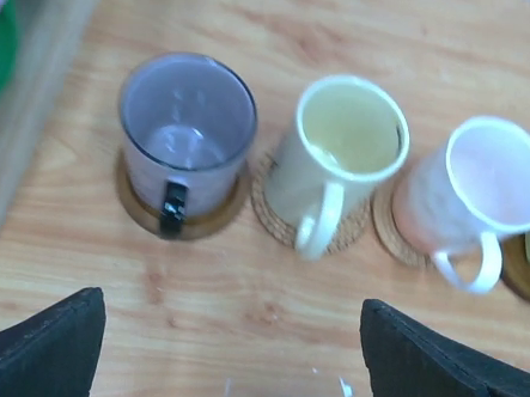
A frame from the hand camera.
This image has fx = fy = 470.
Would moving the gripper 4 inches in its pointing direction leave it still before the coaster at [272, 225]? yes
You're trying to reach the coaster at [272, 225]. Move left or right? right
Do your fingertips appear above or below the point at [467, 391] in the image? above
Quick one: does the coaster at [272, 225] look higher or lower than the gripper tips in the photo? higher
